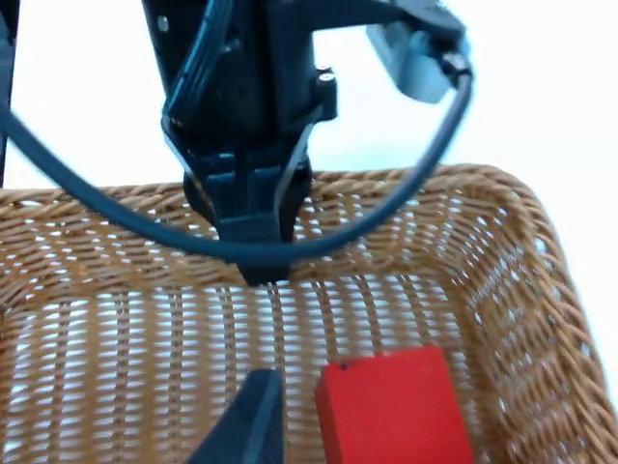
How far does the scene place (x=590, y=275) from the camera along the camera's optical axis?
414 millimetres

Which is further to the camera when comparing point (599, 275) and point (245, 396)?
point (599, 275)

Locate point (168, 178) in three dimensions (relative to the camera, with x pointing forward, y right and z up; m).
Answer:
(0.443, -0.105, 0.053)

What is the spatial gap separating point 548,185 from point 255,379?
39.7 centimetres

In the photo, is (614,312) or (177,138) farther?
(614,312)

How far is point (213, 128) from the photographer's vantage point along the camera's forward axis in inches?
8.62

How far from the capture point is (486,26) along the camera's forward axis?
532 mm

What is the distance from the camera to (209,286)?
0.350 m

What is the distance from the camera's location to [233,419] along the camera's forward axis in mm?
93

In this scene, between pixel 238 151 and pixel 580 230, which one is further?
pixel 580 230

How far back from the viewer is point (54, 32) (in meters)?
0.501

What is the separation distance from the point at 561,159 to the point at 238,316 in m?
0.290

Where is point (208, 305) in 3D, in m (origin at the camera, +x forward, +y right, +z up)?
(0.346, -0.059, -0.034)

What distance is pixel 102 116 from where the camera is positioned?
466 millimetres

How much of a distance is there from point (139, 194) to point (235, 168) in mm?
78

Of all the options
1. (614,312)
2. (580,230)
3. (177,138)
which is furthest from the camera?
(580,230)

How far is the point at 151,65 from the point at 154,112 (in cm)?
5.3

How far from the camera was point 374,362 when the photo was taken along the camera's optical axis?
0.254 metres

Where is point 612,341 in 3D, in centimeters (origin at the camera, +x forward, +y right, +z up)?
(38.9, 19.9, -6.1)

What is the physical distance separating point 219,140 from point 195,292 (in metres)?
0.146

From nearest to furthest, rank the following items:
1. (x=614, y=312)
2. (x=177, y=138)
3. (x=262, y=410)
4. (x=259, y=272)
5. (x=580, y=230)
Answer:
(x=262, y=410)
(x=177, y=138)
(x=259, y=272)
(x=614, y=312)
(x=580, y=230)

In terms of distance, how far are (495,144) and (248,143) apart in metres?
0.299

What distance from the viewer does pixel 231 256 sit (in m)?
0.199
